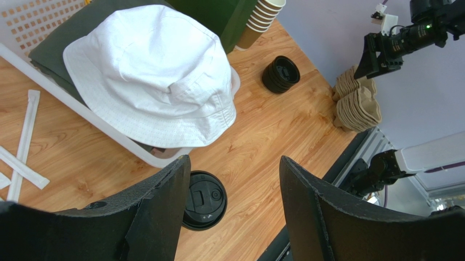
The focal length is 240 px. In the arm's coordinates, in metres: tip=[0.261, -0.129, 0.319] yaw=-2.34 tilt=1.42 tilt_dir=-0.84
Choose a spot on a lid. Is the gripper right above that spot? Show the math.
Lid: pixel (207, 198)
Going straight down, the gripper lands at: (156, 228)
Gap right in the image ≈ 0.052 m
Gap up in the image ≈ 0.032 m
Image right, in the arm's axes = (cos(yaw), sin(yaw)) = (cos(-2.34), sin(-2.34)) = (-0.696, -0.718)
Image up, in the arm's axes = (-sin(yaw), cos(yaw)) = (0.718, -0.696)
Move = gap right × image right + gap up × image up = 0.052 × (-0.696, -0.718) + 0.032 × (0.718, -0.696) = (-0.013, -0.060) m
Goal = tip + move = (0.261, -0.129) + (-0.013, -0.060) = (0.248, -0.189) m
Distance to move = √((-0.013)² + (-0.060)²) = 0.061 m
Lined up (within 0.02 m)? 0.061 ≥ 0.02, so no
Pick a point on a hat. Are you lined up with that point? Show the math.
Hat: pixel (147, 64)
Going straight down, the gripper lands at: (156, 228)
Gap right in the image ≈ -0.071 m
Gap up in the image ≈ 0.179 m
Image right, in the arm's axes = (cos(yaw), sin(yaw)) = (cos(-2.34), sin(-2.34)) = (-0.696, -0.718)
Image up, in the arm's axes = (-sin(yaw), cos(yaw)) = (0.718, -0.696)
Move = gap right × image right + gap up × image up = -0.071 × (-0.696, -0.718) + 0.179 × (0.718, -0.696) = (0.178, -0.074) m
Goal = tip + move = (0.261, -0.129) + (0.178, -0.074) = (0.439, -0.203) m
Distance to move = √(0.178² + (-0.074)²) = 0.193 m
Lined up (within 0.02 m)? 0.193 ≥ 0.02, so no
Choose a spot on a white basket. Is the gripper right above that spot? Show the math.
White basket: pixel (31, 17)
Going straight down, the gripper lands at: (156, 228)
Gap right in the image ≈ -0.262 m
Gap up in the image ≈ 0.286 m
Image right, in the arm's axes = (cos(yaw), sin(yaw)) = (cos(-2.34), sin(-2.34)) = (-0.696, -0.718)
Image up, in the arm's axes = (-sin(yaw), cos(yaw)) = (0.718, -0.696)
Move = gap right × image right + gap up × image up = -0.262 × (-0.696, -0.718) + 0.286 × (0.718, -0.696) = (0.388, -0.011) m
Goal = tip + move = (0.261, -0.129) + (0.388, -0.011) = (0.649, -0.140) m
Distance to move = √(0.388² + (-0.011)²) = 0.388 m
Lined up (within 0.02 m)? 0.388 ≥ 0.02, so no
